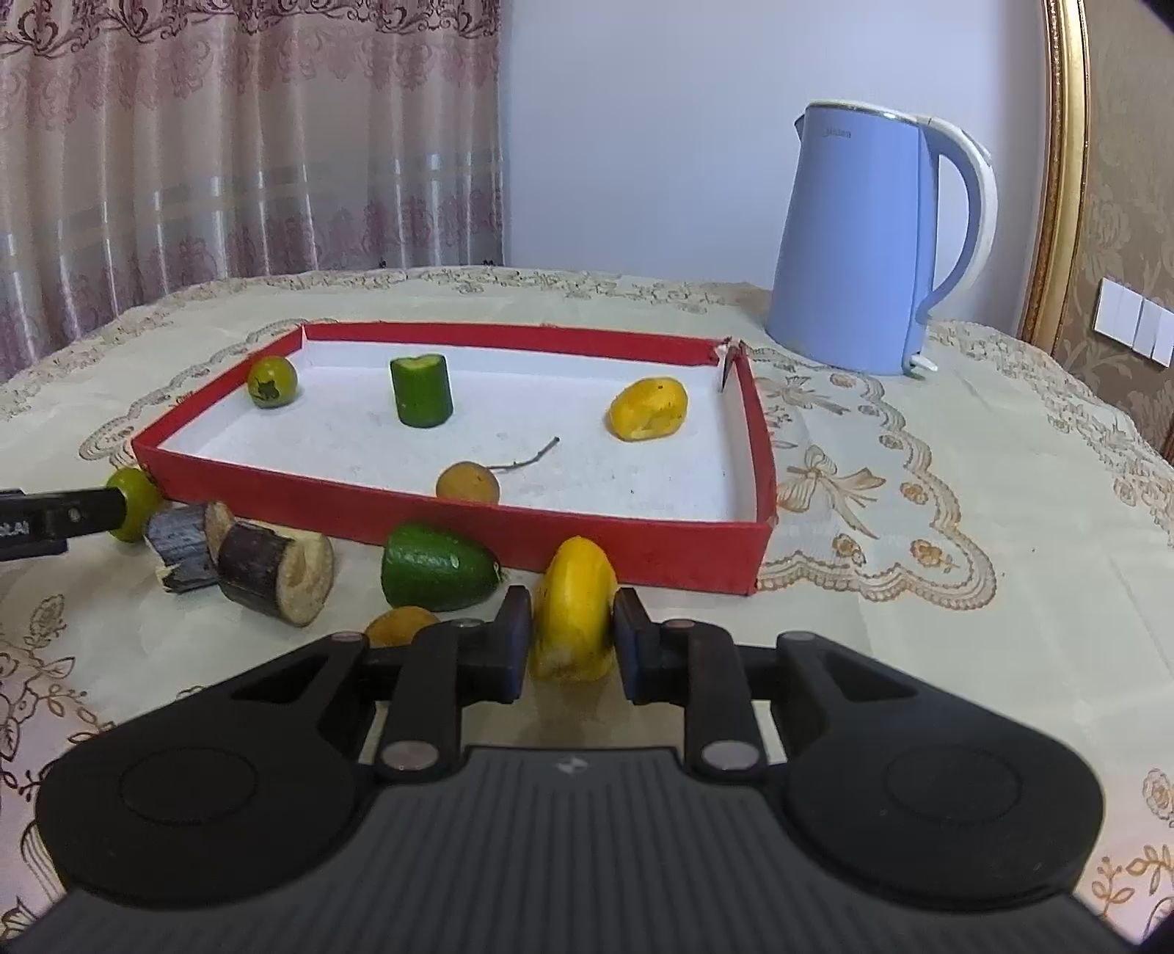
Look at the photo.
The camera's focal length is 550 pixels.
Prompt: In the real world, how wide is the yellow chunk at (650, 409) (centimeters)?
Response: 4.4 cm

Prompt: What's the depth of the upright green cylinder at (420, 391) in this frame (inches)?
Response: 11.5 in

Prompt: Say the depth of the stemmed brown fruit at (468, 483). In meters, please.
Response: 0.220 m

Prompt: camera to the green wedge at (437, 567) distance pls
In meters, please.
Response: 0.177 m

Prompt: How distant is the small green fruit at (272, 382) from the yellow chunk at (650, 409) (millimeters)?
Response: 233 mm

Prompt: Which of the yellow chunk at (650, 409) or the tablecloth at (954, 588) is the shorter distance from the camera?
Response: The tablecloth

